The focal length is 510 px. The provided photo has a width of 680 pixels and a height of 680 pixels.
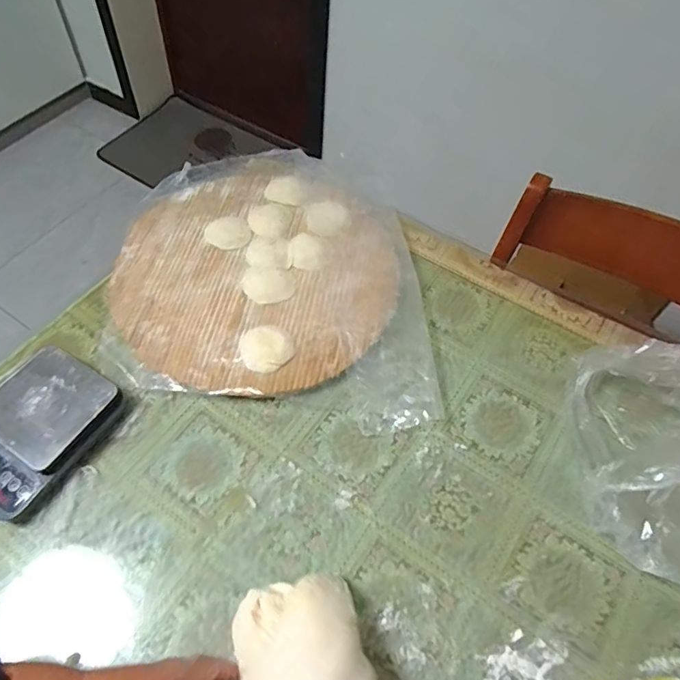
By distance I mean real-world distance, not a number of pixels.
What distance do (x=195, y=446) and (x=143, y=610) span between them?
6.95 inches

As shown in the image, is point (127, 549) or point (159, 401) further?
point (159, 401)

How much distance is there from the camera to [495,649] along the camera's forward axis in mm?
495

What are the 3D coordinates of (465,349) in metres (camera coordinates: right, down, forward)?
(0.165, 0.013, 0.688)

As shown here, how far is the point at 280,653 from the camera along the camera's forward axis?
0.410 m

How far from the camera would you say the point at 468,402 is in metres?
0.643

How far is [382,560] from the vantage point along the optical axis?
536mm

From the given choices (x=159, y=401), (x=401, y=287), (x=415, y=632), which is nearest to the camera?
(x=415, y=632)

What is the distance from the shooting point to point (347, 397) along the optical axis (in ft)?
2.069

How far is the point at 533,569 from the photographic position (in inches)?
21.14

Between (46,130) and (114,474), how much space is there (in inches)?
75.30

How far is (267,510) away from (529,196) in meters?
0.551

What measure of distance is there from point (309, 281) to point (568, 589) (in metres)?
0.467

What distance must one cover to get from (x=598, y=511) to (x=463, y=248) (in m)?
0.413

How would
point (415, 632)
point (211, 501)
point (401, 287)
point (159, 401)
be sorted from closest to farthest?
point (415, 632) < point (211, 501) < point (159, 401) < point (401, 287)

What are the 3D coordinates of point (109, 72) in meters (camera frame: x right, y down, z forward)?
(-0.975, -1.126, 2.089)

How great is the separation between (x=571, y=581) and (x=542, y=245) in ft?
1.497

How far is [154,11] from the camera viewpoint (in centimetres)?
192.3

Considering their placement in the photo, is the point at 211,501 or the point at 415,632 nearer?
the point at 415,632

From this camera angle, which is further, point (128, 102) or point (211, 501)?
point (128, 102)

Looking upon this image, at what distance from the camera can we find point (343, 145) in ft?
5.457

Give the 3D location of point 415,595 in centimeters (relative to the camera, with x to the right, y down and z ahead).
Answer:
(7.5, 25.9, 51.7)

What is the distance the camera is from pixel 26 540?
20.28 inches
